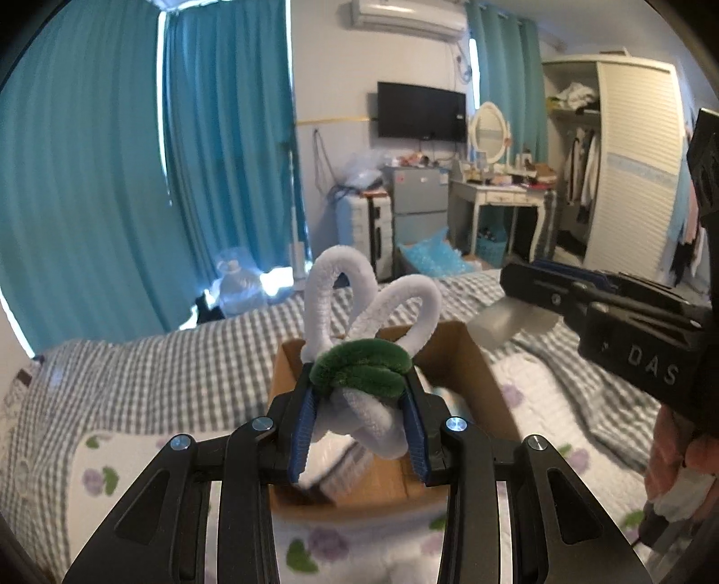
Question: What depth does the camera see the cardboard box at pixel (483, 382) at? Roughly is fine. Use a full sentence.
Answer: From the viewpoint of this photo, the cardboard box at pixel (483, 382) is 10 inches away.

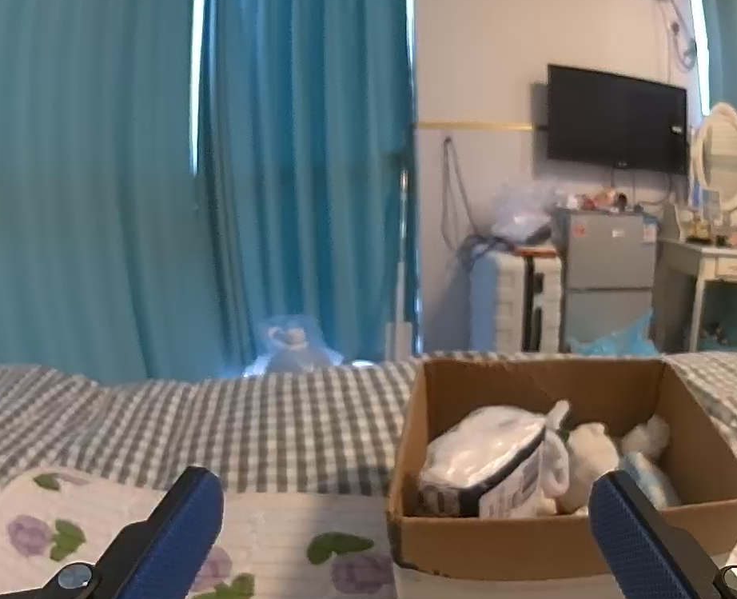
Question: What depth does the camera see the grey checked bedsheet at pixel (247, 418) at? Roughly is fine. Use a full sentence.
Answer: From the viewpoint of this photo, the grey checked bedsheet at pixel (247, 418) is 20 inches away.

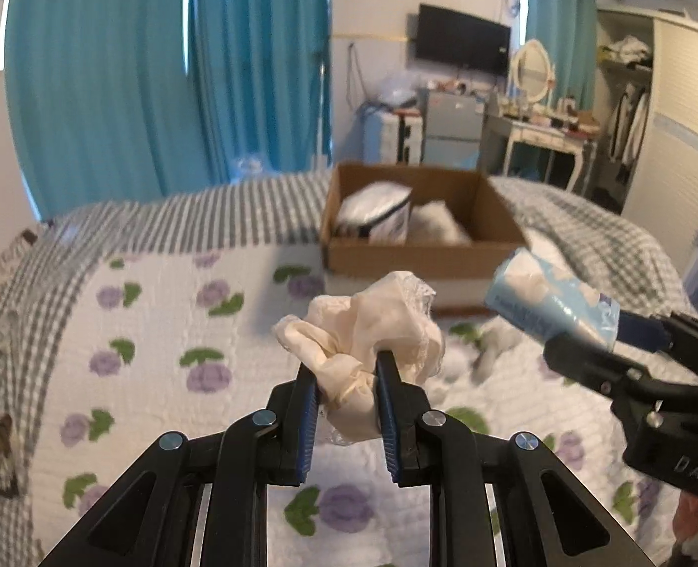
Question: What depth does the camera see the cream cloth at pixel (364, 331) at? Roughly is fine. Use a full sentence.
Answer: From the viewpoint of this photo, the cream cloth at pixel (364, 331) is 4 inches away.

